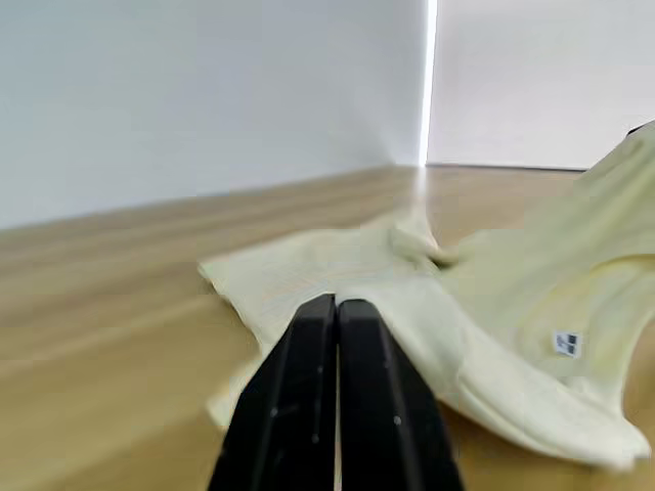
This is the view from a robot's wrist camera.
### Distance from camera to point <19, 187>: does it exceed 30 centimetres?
yep

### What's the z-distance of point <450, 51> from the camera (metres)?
I'd estimate 0.869 metres.

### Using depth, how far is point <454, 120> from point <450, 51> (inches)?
My estimate is 7.1 inches.

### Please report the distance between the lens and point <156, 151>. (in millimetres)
Maybe 581 millimetres.

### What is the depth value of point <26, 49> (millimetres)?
443 millimetres from the camera.

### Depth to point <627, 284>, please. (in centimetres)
Approximately 20.7 centimetres.

